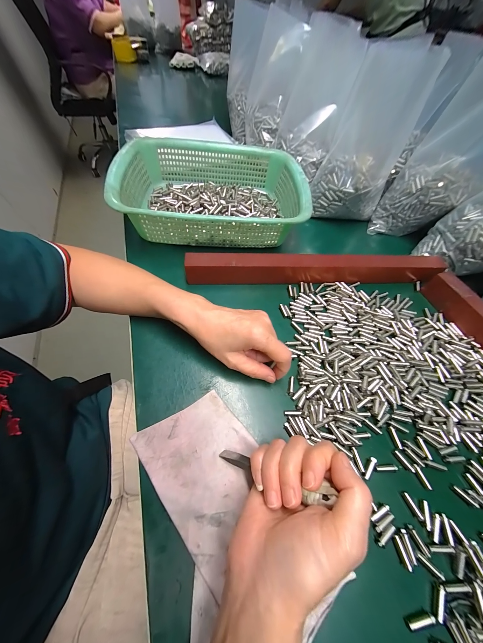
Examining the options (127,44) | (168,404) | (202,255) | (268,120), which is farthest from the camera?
(127,44)

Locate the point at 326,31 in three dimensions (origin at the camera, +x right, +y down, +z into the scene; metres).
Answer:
(0.123, -0.422, 0.303)

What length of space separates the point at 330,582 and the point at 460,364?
297 mm

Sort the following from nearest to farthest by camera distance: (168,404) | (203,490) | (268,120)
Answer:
(203,490) → (168,404) → (268,120)

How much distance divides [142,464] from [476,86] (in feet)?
2.022

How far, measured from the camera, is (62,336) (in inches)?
14.43

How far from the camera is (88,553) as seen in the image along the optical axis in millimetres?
273

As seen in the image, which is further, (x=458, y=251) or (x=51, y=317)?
(x=458, y=251)

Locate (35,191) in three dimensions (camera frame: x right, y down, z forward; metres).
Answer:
(-1.357, -0.857, 1.372)

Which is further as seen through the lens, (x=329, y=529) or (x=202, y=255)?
(x=202, y=255)

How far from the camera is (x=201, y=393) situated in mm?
230

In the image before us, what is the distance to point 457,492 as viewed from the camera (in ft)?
0.648

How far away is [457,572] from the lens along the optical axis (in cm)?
17.0

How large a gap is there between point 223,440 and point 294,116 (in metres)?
0.554

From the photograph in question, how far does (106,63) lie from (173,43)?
0.670 metres

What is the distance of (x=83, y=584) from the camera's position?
0.264 meters

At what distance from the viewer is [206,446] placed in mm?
203

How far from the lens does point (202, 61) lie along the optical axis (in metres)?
0.932

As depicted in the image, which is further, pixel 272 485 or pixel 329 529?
pixel 272 485

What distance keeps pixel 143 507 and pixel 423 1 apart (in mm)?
1806

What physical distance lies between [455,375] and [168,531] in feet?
1.169

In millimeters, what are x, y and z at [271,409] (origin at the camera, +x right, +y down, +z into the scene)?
(33, 98, 232)

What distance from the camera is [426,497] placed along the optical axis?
195mm
